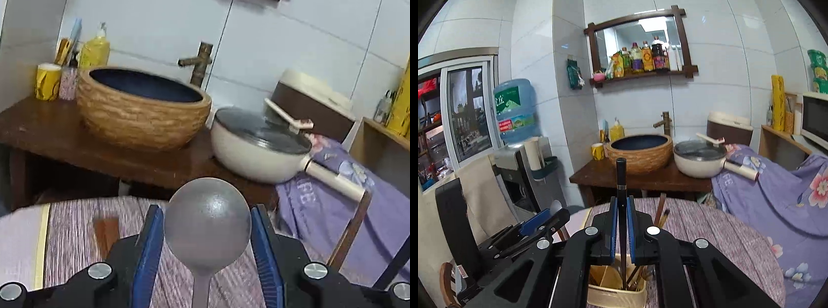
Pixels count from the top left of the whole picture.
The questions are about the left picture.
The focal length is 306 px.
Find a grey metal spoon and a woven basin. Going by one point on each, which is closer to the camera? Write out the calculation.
Grey metal spoon: at (208, 226), depth ~ 12.0 cm
Woven basin: at (144, 112), depth ~ 68.8 cm
Depths: 12.0 < 68.8
Closer to the camera: grey metal spoon
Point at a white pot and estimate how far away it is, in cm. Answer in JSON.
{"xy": [258, 149], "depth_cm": 72.3}
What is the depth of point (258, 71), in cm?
111.7
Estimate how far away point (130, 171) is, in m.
0.693
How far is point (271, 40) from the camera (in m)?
1.082
